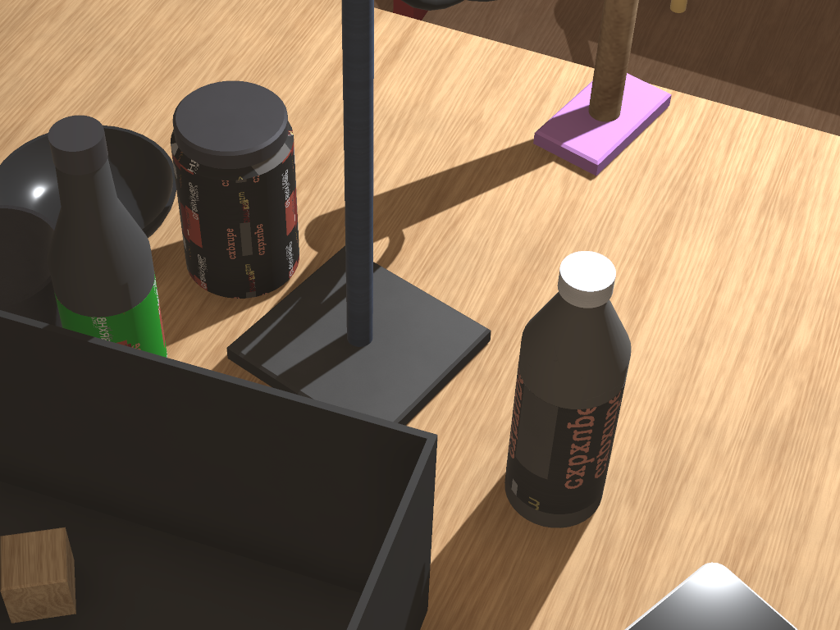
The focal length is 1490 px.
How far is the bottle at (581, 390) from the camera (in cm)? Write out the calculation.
Physical size ≈ 6.1 cm
Opposite edges: (515, 382), (622, 396)
Apparent size = √((622 − 515)² + (396 − 382)²) = 108 px
Depth = focal length × physical size / apparent size = 1490 × 6.1 / 108 = 84.2 cm
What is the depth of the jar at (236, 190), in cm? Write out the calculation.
Physical size ≈ 15.0 cm
Opposite edges: (227, 81), (245, 298)
Apparent size = √((245 − 227)² + (298 − 81)²) = 218 px
Depth = focal length × physical size / apparent size = 1490 × 15.0 / 218 = 102.5 cm
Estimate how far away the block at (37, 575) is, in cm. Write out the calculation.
Physical size ≈ 5.0 cm
Opposite edges: (31, 531), (43, 618)
Apparent size = √((43 − 31)² + (618 − 531)²) = 88 px
Depth = focal length × physical size / apparent size = 1490 × 5.0 / 88 = 84.7 cm
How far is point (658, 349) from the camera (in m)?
1.021
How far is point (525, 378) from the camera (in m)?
0.841
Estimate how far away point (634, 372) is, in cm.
100.6
